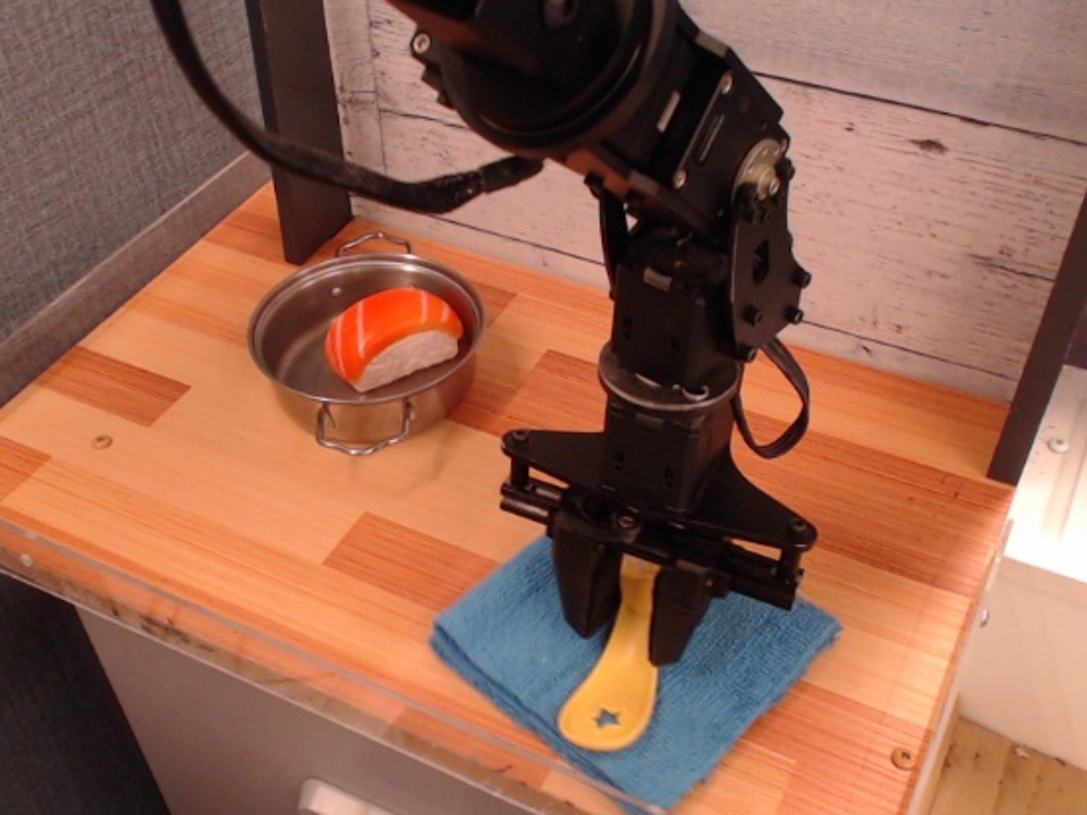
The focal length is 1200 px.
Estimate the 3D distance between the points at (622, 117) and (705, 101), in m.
0.044
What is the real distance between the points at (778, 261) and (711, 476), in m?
0.083
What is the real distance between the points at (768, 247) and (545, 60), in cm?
10.9
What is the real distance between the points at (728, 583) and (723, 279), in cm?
10.6
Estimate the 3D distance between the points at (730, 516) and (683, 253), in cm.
8.4
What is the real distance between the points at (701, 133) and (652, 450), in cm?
10.9
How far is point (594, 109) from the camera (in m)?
0.228
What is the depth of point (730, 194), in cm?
28.7
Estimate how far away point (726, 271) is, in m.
0.300
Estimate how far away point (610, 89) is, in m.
0.226
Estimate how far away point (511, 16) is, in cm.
20.4
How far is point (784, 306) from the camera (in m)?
0.332
